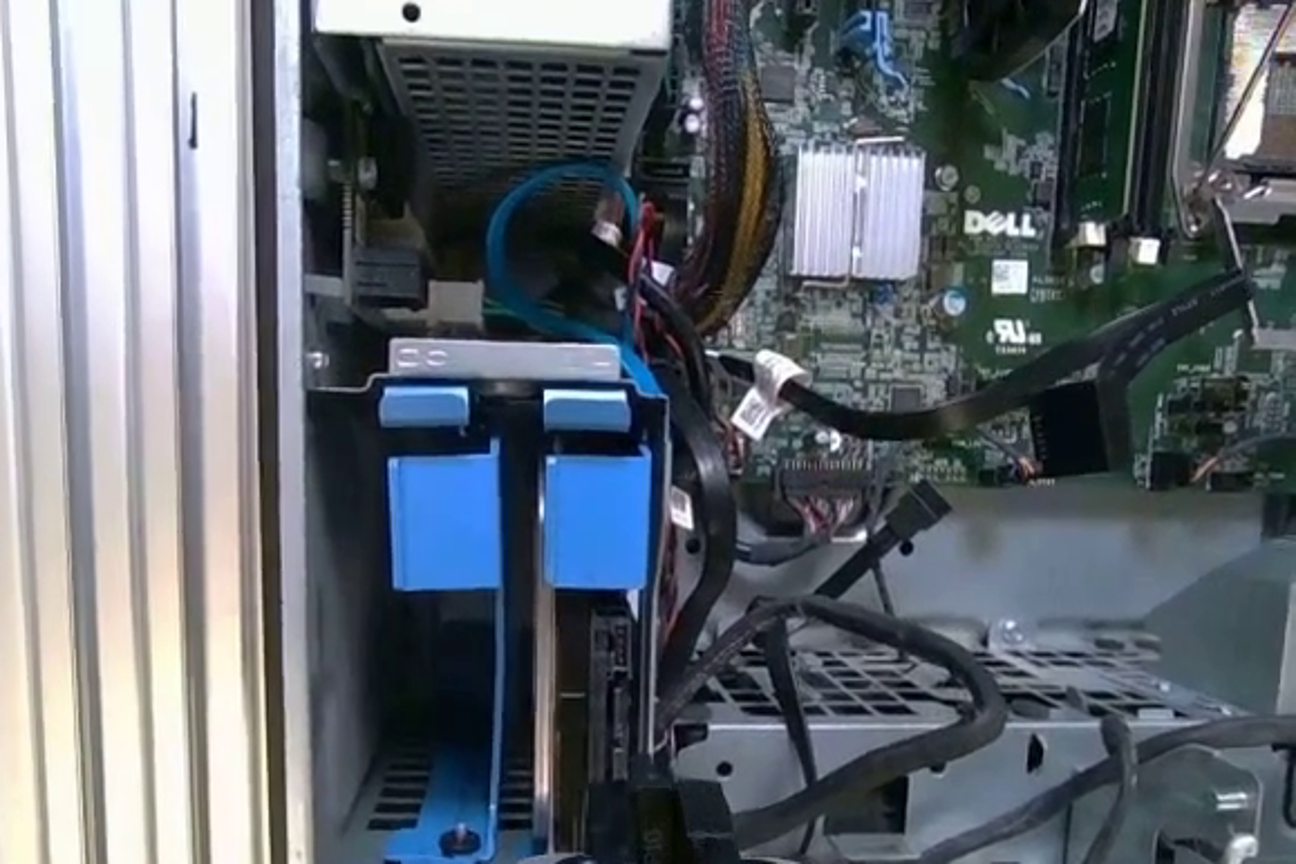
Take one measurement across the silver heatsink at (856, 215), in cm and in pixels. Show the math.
Physical size ≈ 4.4 cm
Opposite edges: (854, 278), (859, 144)
Size in the image = √((859 − 854)² + (278 − 144)²) = 134 px
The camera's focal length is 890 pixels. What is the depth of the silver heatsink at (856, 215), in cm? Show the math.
Depth = focal length × physical size / size in the image = 890 × 4.4 / 134 = 29.2 cm
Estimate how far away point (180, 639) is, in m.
0.323
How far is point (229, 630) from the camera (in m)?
0.324
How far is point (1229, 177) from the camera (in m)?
0.306
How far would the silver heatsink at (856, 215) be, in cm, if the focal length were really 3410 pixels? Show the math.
Depth = focal length × physical size / size in the image = 3410 × 4.4 / 134 = 112.0 cm
